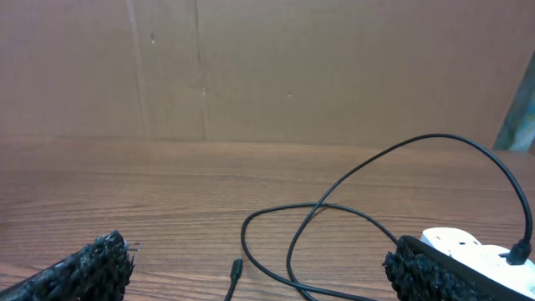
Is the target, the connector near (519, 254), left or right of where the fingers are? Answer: Right, judging by the image.
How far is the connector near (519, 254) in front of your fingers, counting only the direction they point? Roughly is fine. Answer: 12 centimeters.
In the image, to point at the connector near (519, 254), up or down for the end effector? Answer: Down from the camera's view.
